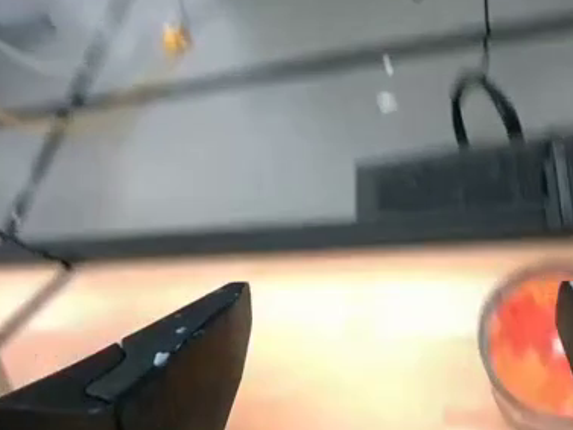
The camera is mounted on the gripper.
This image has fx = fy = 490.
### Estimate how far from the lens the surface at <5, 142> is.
246.6 cm

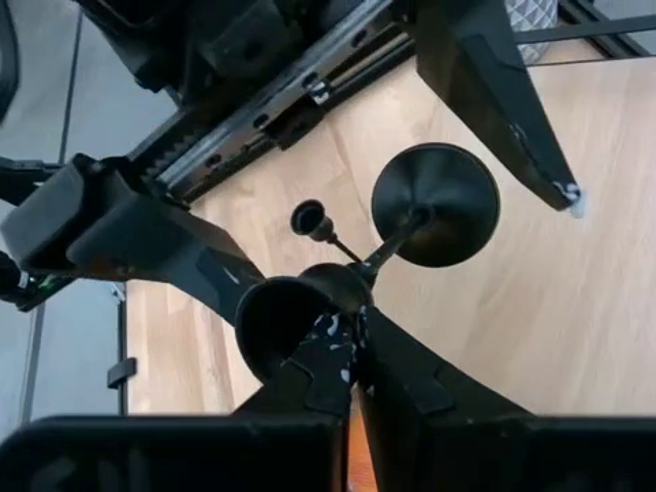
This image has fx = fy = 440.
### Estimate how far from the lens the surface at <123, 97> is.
285.0 cm

